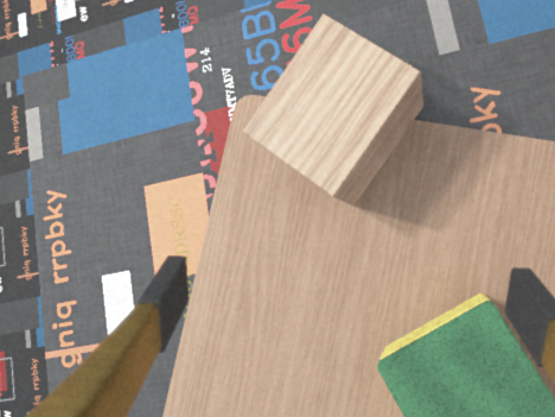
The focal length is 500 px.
Not the pixel distance, the real one: how far is the sponge seen at (486, 411) from point (306, 316)?
A: 6.6 centimetres
B: 10.3 centimetres
-> B: 10.3 centimetres
Point (144, 197) and the block seen at (338, 109): distance?
A: 15.1 centimetres
B: 2.0 centimetres
C: 4.0 centimetres
D: 7.7 centimetres
-> A: 15.1 centimetres
Which is closest to the camera between the block seen at (338, 109) and point (306, 316)?
A: point (306, 316)
B: the block seen at (338, 109)
-> B: the block seen at (338, 109)
Along the viewing direction, how far away is point (339, 115)?
A: 22.2 centimetres
B: 12.0 centimetres
-> A: 22.2 centimetres
Tell me if the sponge seen at (486, 411) is nearer to the camera than 40 centimetres.
A: Yes
B: No
-> A: Yes
Please tell me the depth of point (326, 118) as seen from the camera.
A: 13.1 centimetres
B: 22.4 centimetres
-> B: 22.4 centimetres
Which is the far one, point (361, 351) or point (140, 50)?
A: point (361, 351)
B: point (140, 50)
-> B: point (140, 50)
